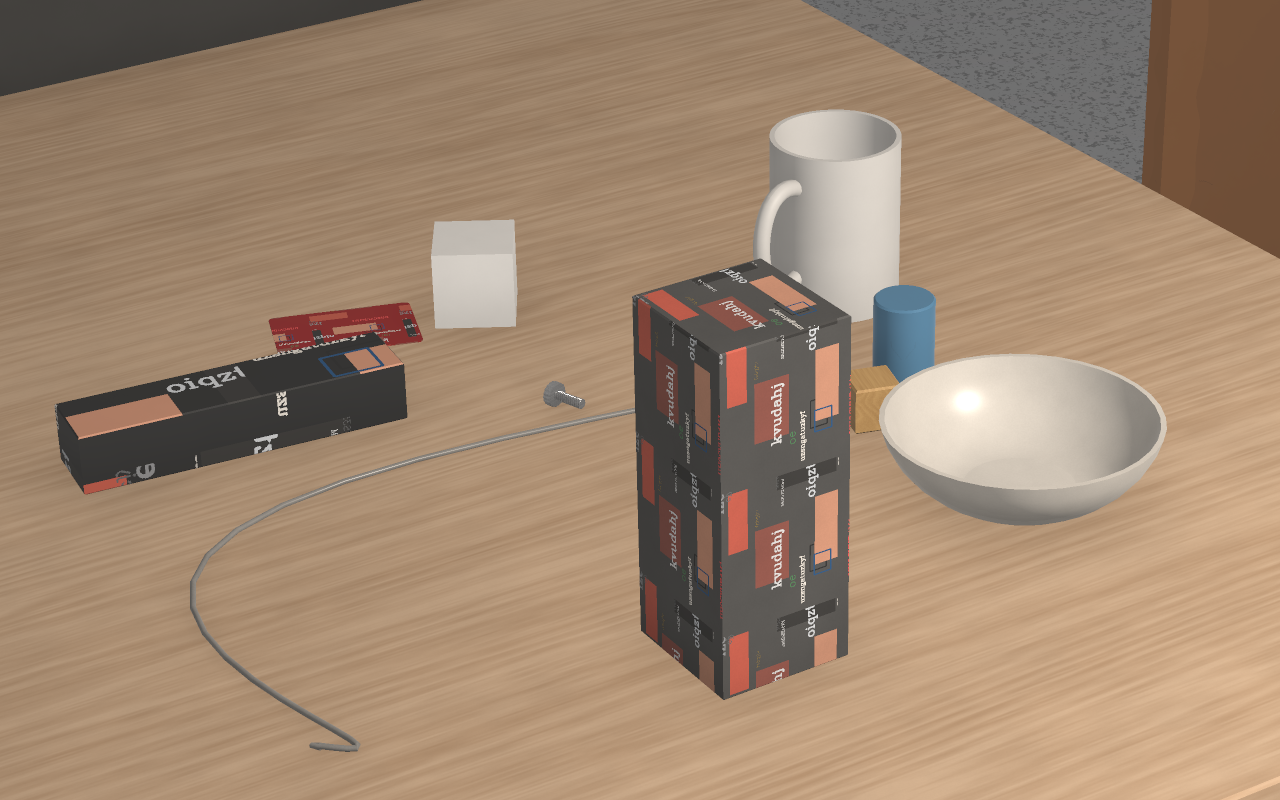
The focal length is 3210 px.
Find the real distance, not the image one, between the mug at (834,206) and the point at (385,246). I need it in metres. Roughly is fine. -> 0.3
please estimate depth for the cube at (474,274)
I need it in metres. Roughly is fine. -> 1.9
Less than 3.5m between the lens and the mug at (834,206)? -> Yep.
